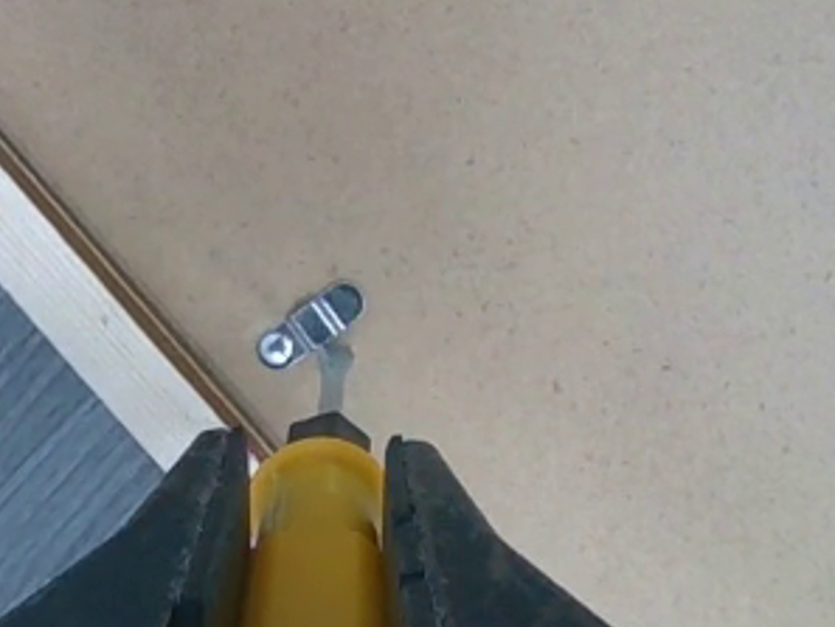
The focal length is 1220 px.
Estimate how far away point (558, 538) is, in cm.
22.5
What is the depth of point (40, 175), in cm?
22.3
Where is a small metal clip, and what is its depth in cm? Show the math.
Location: (324, 316)
Edges: (259, 358), (362, 294)
Size in the image = √((362 − 259)² + (358 − 294)²) = 121 px
Actual size ≈ 2.2 cm
Distance from the camera = focal length × actual size ÷ size in the image = 1220 × 2.2 ÷ 121 = 22.2 cm
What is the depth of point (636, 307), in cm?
21.4
